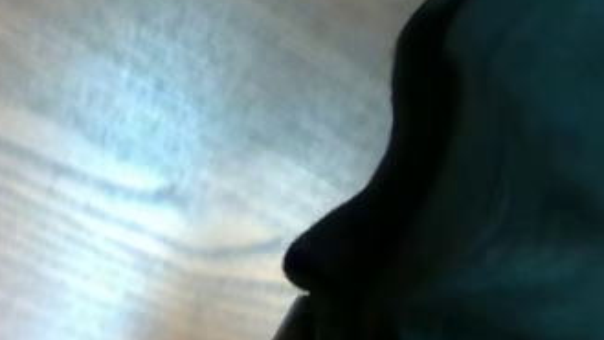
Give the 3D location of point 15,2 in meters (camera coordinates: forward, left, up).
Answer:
(0.155, 0.074, 0.043)

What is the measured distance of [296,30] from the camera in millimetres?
154

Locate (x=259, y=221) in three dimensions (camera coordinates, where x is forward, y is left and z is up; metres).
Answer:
(0.193, 0.013, -0.016)

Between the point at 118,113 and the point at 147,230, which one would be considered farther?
the point at 147,230

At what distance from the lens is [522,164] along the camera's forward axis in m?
0.17

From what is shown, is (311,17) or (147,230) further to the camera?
(147,230)

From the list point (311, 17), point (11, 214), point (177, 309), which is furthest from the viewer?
point (177, 309)

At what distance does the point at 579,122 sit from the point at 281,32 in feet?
0.28

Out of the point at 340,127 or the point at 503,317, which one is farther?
the point at 503,317

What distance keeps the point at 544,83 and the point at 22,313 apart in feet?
0.63

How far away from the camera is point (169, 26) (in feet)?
0.51

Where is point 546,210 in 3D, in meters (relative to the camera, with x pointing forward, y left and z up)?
(0.174, -0.072, -0.012)

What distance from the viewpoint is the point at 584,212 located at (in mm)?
174

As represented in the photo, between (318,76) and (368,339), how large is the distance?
0.10 metres

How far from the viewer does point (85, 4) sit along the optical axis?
154 mm

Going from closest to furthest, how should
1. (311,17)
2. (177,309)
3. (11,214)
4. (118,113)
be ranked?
(311,17) < (118,113) < (11,214) < (177,309)

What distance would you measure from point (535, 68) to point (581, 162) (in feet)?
0.11

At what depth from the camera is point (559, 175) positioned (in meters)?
0.17

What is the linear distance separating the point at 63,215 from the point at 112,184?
22 mm

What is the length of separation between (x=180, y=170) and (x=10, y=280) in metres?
0.08

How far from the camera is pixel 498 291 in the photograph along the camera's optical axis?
0.611ft

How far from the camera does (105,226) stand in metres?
0.20

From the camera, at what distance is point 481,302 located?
0.19m
